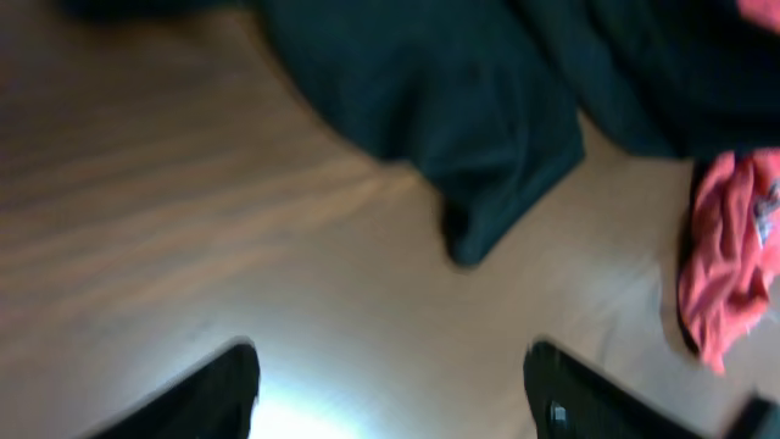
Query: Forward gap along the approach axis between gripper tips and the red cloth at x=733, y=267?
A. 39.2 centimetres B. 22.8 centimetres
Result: B
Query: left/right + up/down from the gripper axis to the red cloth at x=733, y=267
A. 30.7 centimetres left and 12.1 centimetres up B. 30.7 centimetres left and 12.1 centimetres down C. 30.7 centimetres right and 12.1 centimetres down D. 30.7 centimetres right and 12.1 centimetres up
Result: C
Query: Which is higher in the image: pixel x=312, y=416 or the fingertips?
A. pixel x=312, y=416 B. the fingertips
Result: B
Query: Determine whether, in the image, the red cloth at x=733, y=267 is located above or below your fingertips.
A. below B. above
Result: B
